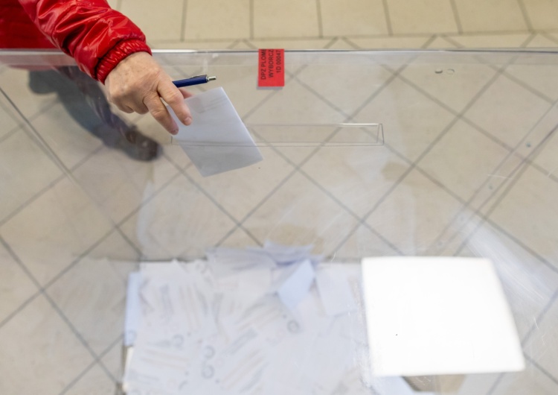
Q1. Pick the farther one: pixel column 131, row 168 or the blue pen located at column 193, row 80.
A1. Pixel column 131, row 168

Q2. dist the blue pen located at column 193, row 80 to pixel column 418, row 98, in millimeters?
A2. 656 millimeters

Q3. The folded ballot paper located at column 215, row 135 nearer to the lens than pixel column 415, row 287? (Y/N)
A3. Y

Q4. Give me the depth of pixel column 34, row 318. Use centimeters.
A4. 151.0 centimeters

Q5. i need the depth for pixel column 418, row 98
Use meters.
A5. 1.647 meters

